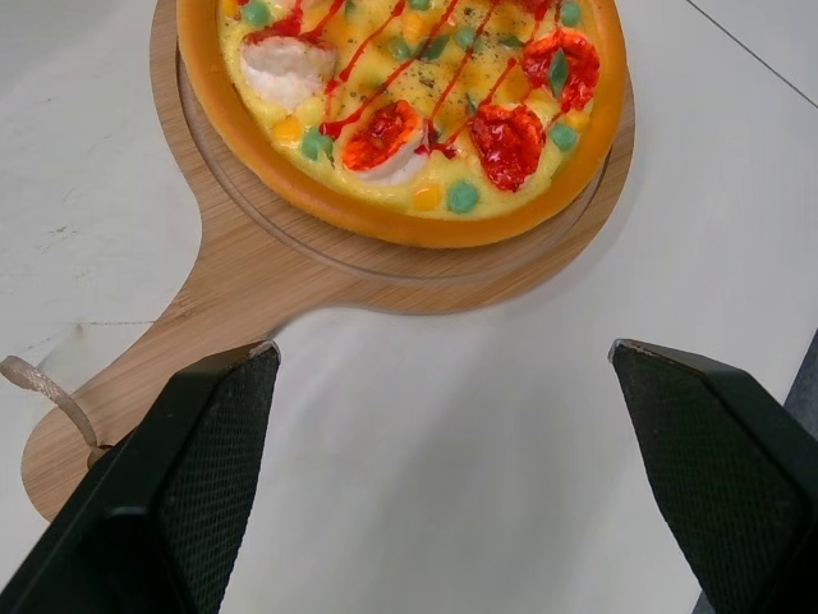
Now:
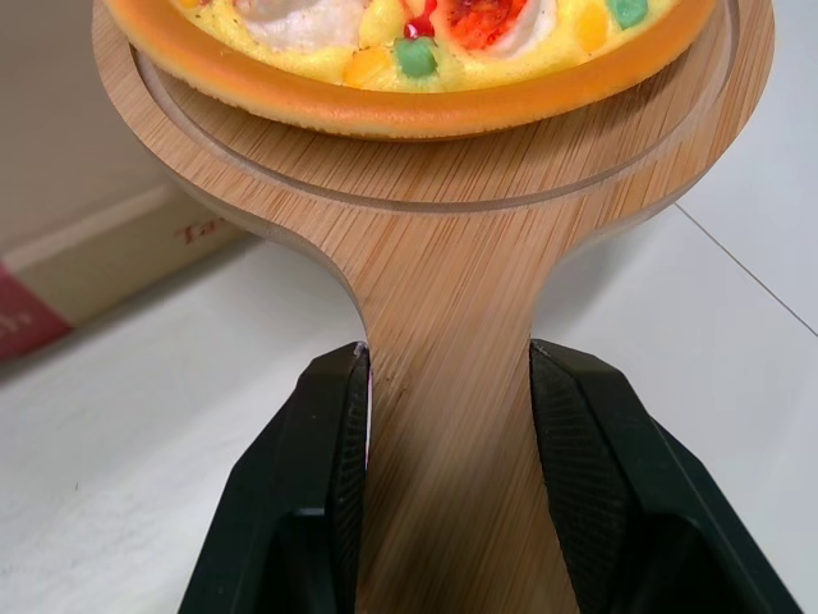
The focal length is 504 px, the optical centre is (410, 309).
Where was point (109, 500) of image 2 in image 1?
out of view
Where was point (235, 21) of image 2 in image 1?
moved
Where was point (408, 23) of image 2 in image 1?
moved
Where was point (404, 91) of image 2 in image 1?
moved
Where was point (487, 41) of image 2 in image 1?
moved
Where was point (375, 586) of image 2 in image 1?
out of view
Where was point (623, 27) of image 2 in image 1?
moved
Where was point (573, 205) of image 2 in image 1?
moved
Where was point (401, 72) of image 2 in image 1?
moved
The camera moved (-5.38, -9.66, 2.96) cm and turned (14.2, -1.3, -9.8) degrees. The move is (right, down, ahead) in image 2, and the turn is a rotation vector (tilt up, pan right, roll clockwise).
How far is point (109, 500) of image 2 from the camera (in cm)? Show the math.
Same point in image 1: out of view, so can't triangulate
Depth ≈ 15.2 cm
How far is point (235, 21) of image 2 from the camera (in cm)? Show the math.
Same point in image 1: it moved, so can't triangulate
Depth ≈ 11.2 cm
